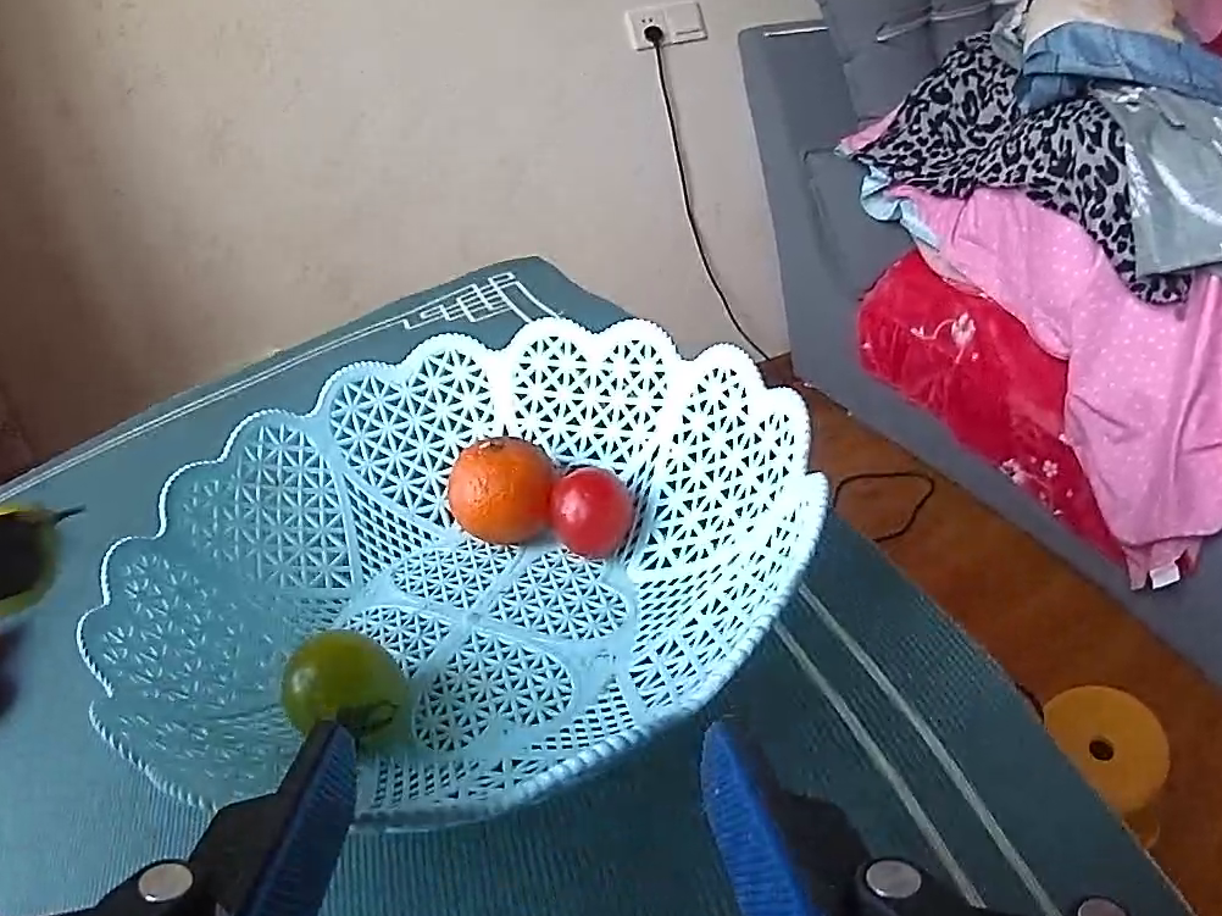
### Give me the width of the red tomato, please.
2.7 cm

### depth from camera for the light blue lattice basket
21.8 cm

